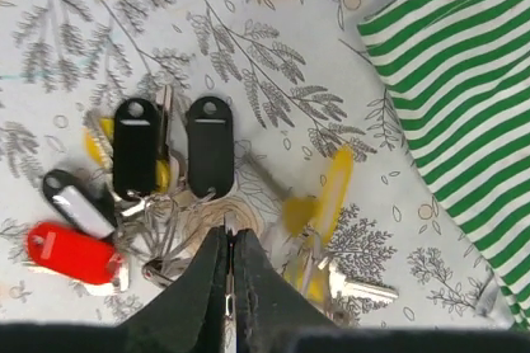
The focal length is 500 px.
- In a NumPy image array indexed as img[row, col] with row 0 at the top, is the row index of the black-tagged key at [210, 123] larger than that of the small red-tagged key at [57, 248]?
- no
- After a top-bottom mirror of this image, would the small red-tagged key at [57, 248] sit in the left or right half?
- left
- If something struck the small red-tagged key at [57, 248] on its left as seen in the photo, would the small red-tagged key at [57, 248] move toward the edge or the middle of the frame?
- the middle
